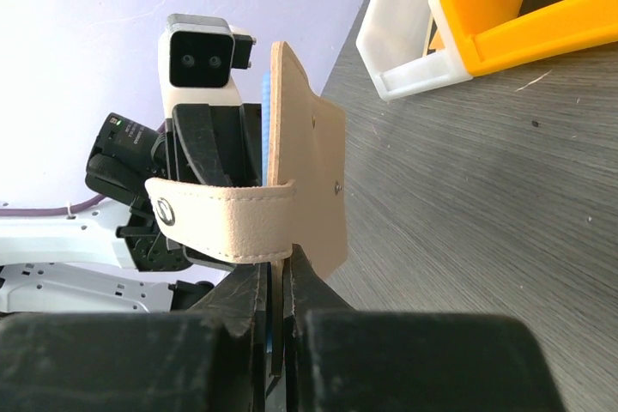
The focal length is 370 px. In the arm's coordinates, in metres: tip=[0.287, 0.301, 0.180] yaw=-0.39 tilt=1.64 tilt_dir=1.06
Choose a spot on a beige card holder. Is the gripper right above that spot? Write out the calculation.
Beige card holder: at (241, 223)
Where the gripper would land: (277, 249)
Error right in the picture ≈ 0.029 m (as if seen from straight overhead; perspective puts the point's pixel left of the landing spot)
Error up in the picture ≈ -0.024 m (as if seen from straight overhead; perspective puts the point's pixel above the landing spot)
Picture right, in the arm's axes = (cos(yaw), sin(yaw)) = (cos(-0.39), sin(-0.39)) = (0.925, -0.380)
Picture up, in the arm's axes = (-sin(yaw), cos(yaw)) = (0.380, 0.925)
Move = error right × picture right + error up × picture up = 0.029 × (0.925, -0.380) + (-0.024) × (0.380, 0.925) = (0.018, -0.033) m
New position = tip + move = (0.287, 0.301) + (0.018, -0.033) = (0.305, 0.268) m
Length of the move = √(0.018² + (-0.033)²) = 0.038 m
Lined up (within 0.02 m)? 0.038 ≥ 0.02, so no
